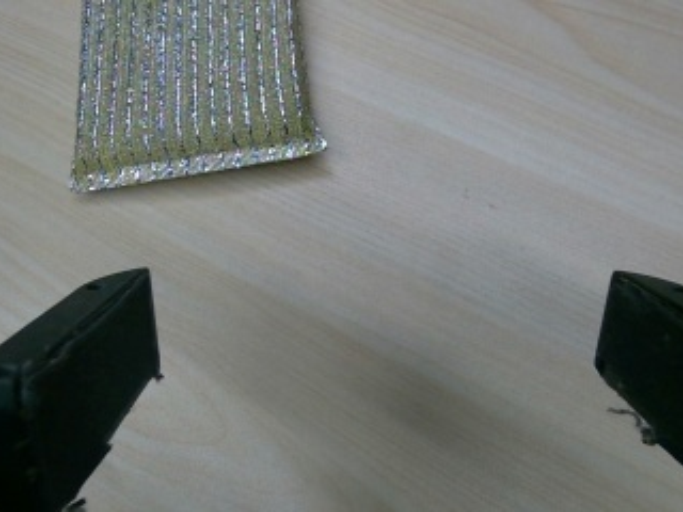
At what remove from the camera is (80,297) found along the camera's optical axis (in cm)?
7.6

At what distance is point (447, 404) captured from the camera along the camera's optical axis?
0.475 feet

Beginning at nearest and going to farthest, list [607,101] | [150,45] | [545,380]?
[545,380]
[607,101]
[150,45]

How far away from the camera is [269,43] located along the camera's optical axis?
0.185 meters

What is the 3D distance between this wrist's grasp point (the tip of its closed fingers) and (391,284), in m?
0.045

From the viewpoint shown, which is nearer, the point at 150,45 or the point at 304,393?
the point at 304,393

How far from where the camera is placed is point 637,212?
0.156 meters

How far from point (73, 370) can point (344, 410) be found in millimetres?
97

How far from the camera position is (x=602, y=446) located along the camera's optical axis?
0.454 feet

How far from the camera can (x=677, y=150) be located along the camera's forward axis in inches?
6.33

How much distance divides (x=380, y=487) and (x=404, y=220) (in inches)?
3.37

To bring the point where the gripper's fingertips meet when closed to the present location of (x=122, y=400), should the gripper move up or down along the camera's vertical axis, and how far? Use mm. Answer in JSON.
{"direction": "down", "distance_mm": 18}

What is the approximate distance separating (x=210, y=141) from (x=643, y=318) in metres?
0.148

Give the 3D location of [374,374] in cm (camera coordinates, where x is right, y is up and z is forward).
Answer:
(1.1, -3.8, 14.9)

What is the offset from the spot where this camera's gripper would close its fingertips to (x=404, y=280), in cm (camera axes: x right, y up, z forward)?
(1.4, -0.2, 4.4)

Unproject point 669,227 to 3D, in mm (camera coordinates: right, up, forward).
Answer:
(108, 10, 154)

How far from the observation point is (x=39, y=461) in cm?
5.9

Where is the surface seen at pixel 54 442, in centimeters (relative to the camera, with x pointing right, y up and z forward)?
(-3.8, -2.5, 6.1)

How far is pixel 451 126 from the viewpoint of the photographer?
170mm

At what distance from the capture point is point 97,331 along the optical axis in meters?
0.070

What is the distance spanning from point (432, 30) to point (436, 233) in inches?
3.29

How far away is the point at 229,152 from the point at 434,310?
0.093 m

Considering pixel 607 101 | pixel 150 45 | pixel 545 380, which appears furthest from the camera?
pixel 150 45

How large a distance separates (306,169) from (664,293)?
12.1 centimetres

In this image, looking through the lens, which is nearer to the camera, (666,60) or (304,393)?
(304,393)

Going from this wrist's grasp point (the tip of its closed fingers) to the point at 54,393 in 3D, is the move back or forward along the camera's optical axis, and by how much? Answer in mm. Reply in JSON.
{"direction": "back", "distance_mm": 52}
